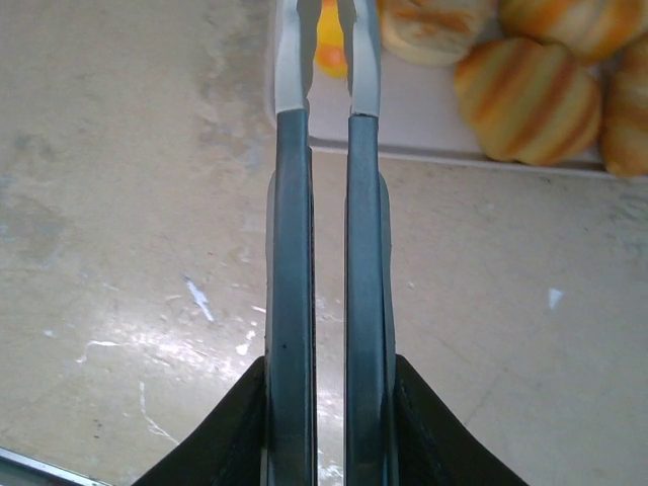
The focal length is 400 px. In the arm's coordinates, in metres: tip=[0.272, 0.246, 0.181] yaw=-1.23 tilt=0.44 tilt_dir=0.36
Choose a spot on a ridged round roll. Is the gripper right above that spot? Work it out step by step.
Ridged round roll: pixel (530, 101)
Where the gripper would land: (330, 375)
Gap right in the picture ≈ 0.107 m
Gap up in the picture ≈ 0.101 m
Picture right, in the arm's axes = (cos(yaw), sin(yaw)) = (cos(-1.23), sin(-1.23)) = (0.334, -0.942)
Picture up, in the arm's axes = (-sin(yaw), cos(yaw)) = (0.942, 0.334)
Move = gap right × picture right + gap up × picture up = 0.107 × (0.334, -0.942) + 0.101 × (0.942, 0.334) = (0.131, -0.067) m
Goal = tip + move = (0.272, 0.246) + (0.131, -0.067) = (0.403, 0.179) m
Distance to move = √(0.131² + (-0.067)²) = 0.147 m
Lined up (within 0.02 m)? 0.147 ≥ 0.02, so no
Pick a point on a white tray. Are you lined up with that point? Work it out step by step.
White tray: pixel (421, 126)
Where the gripper would land: (330, 375)
Gap right in the picture ≈ 0.059 m
Gap up in the picture ≈ 0.100 m
Picture right, in the arm's axes = (cos(yaw), sin(yaw)) = (cos(-1.23), sin(-1.23)) = (0.334, -0.942)
Picture up, in the arm's axes = (-sin(yaw), cos(yaw)) = (0.942, 0.334)
Move = gap right × picture right + gap up × picture up = 0.059 × (0.334, -0.942) + 0.100 × (0.942, 0.334) = (0.114, -0.022) m
Goal = tip + move = (0.272, 0.246) + (0.114, -0.022) = (0.386, 0.224) m
Distance to move = √(0.114² + (-0.022)²) = 0.116 m
Lined up (within 0.02 m)? 0.116 ≥ 0.02, so no
